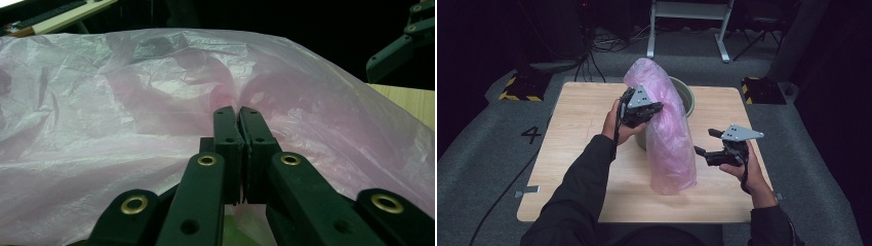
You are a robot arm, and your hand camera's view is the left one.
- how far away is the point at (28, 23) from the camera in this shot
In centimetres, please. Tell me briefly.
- The distance between the lens and the point at (28, 23) is 127 centimetres.
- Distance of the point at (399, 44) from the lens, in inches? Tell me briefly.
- The camera is separated from the point at (399, 44) by 8 inches.
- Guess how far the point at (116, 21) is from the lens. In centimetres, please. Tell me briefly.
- The point at (116, 21) has a depth from the camera of 194 centimetres.
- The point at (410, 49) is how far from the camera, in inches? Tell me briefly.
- From where the picture was taken, the point at (410, 49) is about 7 inches away.
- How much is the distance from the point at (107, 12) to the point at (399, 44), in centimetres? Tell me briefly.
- From the point at (107, 12) to the point at (399, 44) it is 218 centimetres.
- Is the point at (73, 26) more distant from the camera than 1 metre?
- Yep
